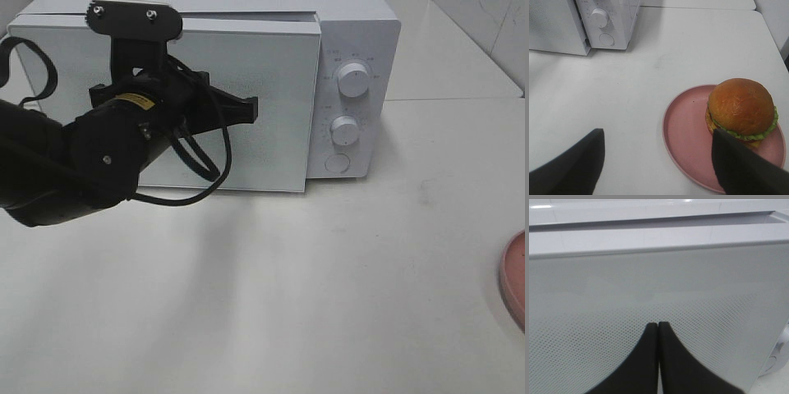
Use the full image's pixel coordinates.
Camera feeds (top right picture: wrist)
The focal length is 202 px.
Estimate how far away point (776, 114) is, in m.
0.322
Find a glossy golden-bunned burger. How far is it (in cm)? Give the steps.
Position in the image: (740, 111)
Edges: (708, 97), (776, 124)
Size in pixels = √((776 − 708)² + (124 − 97)²) = 73 px
True size ≈ 10.9 cm
Depth = focal length × true size ÷ size in pixels = 202 × 10.9 ÷ 73 = 30.2 cm
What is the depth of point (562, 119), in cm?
40.8
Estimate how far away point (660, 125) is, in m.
0.395
